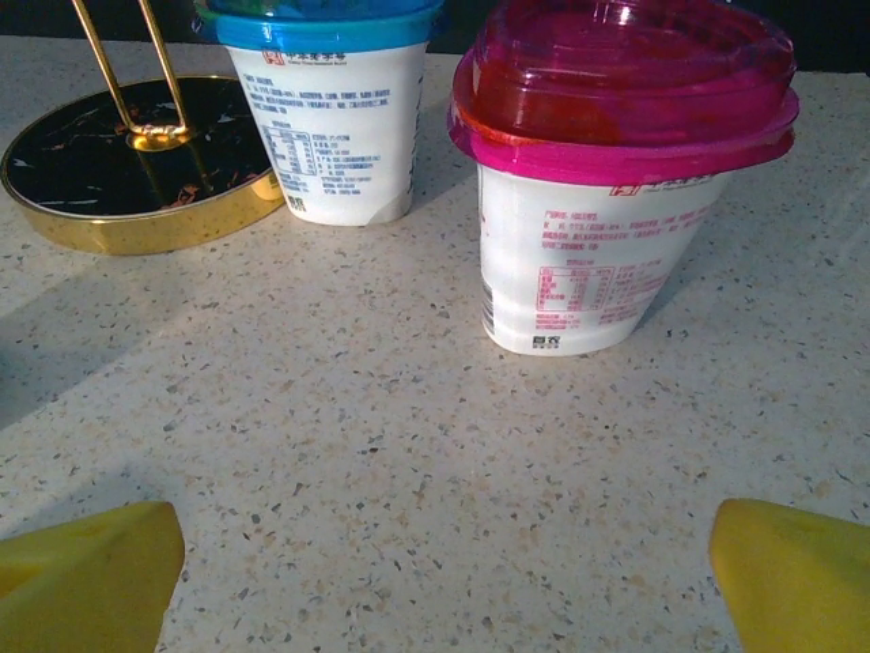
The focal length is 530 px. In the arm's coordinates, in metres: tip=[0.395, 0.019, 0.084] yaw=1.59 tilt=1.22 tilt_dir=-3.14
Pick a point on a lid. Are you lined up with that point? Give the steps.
Lid: at (657, 74)
Going straight down, the gripper lands at: (437, 640)
Error right in the picture ≈ 0.053 m
Error up in the picture ≈ 0.096 m
Picture right, in the arm's axes = (cos(yaw), sin(yaw)) = (cos(1.59), sin(1.59)) = (-0.019, 1.000)
Picture up, in the arm's axes = (-sin(yaw), cos(yaw)) = (-1.000, -0.019)
Move = error right × picture right + error up × picture up = 0.053 × (-0.019, 1.000) + 0.096 × (-1.000, -0.019) = (-0.097, 0.051) m
New position = tip + move = (0.395, 0.019) + (-0.097, 0.051) = (0.298, 0.070) m
Distance to move = √((-0.097)² + 0.051²) = 0.110 m
Lined up (within 0.02 m)? 0.110 ≥ 0.02, so no
